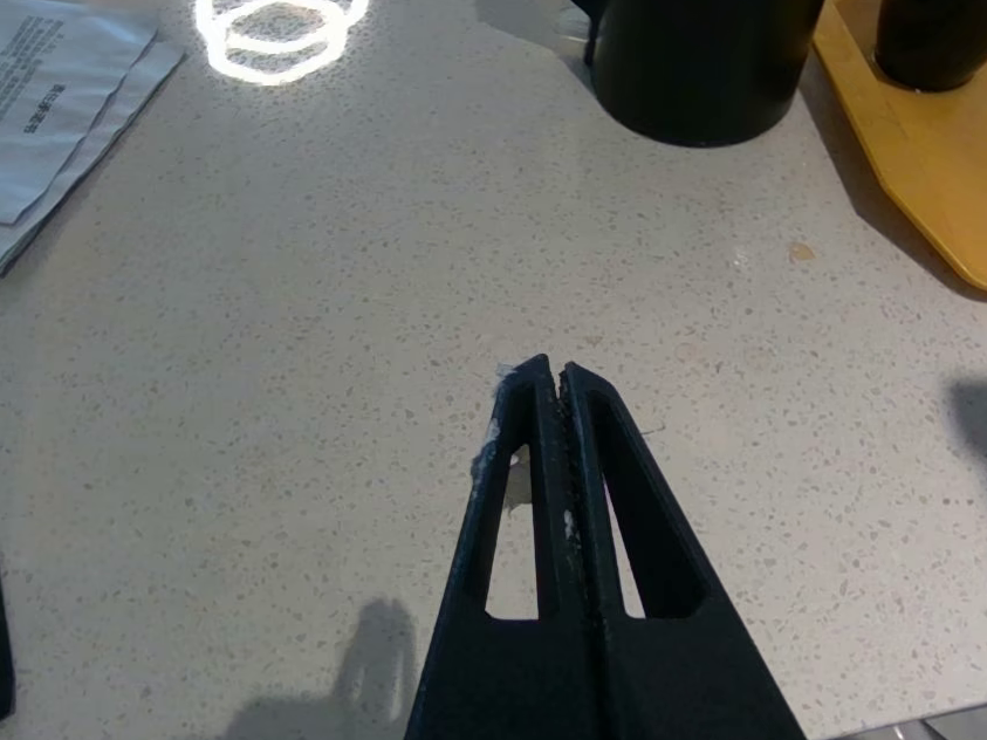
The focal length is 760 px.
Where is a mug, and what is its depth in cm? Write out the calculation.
Pixel: (696, 53)
Opposite edges: (589, 66), (801, 66)
Apparent size = 801 - 589 = 212 px
Physical size ≈ 12.6 cm
Distance = focal length · physical size / apparent size = 760 · 12.6 / 212 = 45.2 cm
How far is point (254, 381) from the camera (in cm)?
39.3
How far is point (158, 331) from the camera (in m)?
0.408
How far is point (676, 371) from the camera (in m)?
0.393
